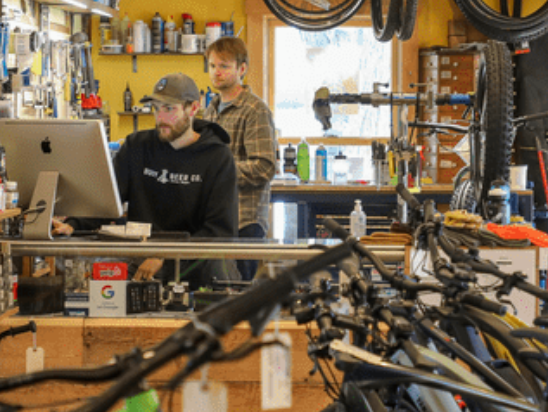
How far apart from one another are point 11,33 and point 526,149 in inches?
167

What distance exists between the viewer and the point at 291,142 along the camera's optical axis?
956 cm

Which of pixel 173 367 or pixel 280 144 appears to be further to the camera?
pixel 280 144

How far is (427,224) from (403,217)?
2.60m

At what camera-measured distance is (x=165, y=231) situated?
17.6ft

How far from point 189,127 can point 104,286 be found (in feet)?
4.35

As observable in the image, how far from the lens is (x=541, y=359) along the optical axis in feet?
8.44

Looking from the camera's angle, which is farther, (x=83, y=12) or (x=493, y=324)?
(x=83, y=12)

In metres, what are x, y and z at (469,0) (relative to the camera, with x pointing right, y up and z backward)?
(1.45, 1.52, -8.41)

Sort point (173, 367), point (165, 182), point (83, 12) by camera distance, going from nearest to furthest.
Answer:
point (173, 367) → point (165, 182) → point (83, 12)

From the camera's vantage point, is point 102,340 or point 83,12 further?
point 83,12

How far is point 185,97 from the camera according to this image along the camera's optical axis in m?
5.26

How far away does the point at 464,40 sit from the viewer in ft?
30.3

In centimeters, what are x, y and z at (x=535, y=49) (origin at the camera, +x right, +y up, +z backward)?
(211, 127, -921)

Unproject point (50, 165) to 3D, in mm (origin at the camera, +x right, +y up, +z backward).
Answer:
(-944, 172, -4792)

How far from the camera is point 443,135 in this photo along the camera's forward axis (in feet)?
30.2

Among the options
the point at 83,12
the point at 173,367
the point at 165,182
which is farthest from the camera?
the point at 83,12

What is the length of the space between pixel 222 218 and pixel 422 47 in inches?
176

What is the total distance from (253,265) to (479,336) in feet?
5.04

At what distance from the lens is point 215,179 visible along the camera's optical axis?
17.6 ft

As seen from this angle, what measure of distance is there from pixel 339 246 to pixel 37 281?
260 centimetres

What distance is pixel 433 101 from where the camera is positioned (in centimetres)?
604

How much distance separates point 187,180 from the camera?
5.41 m
